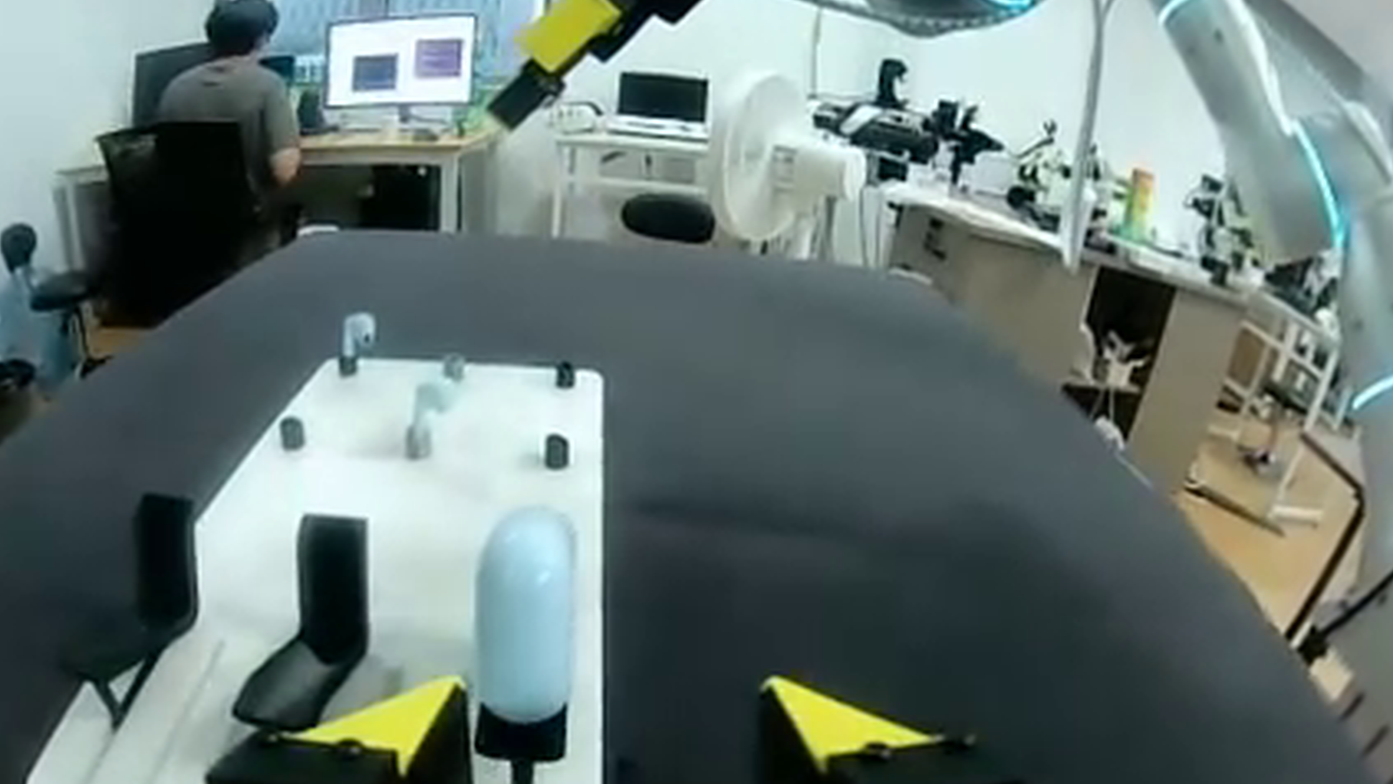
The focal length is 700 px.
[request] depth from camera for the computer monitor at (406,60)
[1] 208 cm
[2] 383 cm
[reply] 1
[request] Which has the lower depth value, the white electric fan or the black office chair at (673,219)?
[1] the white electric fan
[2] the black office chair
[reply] 1
